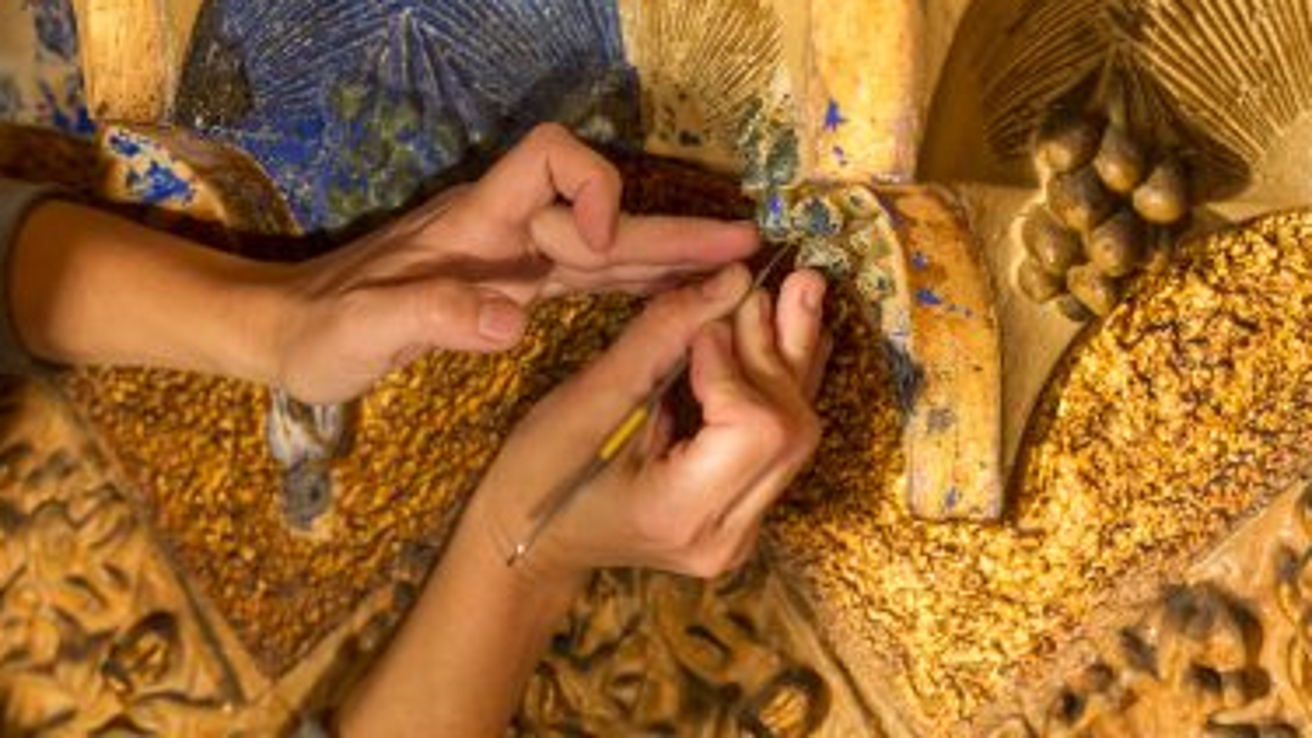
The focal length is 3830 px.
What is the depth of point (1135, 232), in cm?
121.3
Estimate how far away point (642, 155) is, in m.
1.32
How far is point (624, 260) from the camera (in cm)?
127.0
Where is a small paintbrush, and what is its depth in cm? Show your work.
Position in the image: (628, 428)
Edges: (509, 564), (792, 239)
Size in the image = sqrt((792 - 509)^2 + (564 - 239)^2) = 431 px
Physical size: about 14.0 cm
Depth = focal length * physical size / size in the image = 3830 * 14.0 / 431 = 124.4 cm
